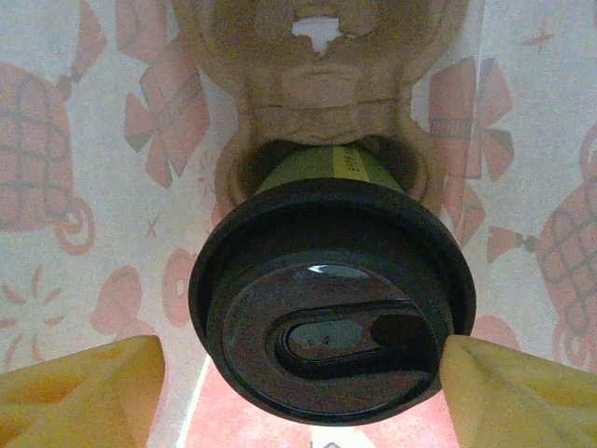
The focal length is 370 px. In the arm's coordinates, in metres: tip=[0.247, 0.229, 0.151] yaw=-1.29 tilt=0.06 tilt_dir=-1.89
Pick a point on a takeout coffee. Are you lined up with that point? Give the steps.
Takeout coffee: at (331, 317)
Going straight down, the gripper lands at: (300, 330)
Offset right in the image ≈ 0.007 m
Offset up in the image ≈ 0.007 m
Image right, in the arm's axes = (cos(yaw), sin(yaw)) = (cos(-1.29), sin(-1.29)) = (0.277, -0.961)
Image up, in the arm's axes = (-sin(yaw), cos(yaw)) = (0.961, 0.277)
Move = offset right · image right + offset up · image up = 0.007 · (0.277, -0.961) + 0.007 · (0.961, 0.277) = (0.009, -0.005) m
Goal = tip + move = (0.247, 0.229) + (0.009, -0.005) = (0.256, 0.224) m
Distance to move = √(0.009² + (-0.005)²) = 0.010 m
Lined up (within 0.02 m)? 0.010 < 0.02, so yes
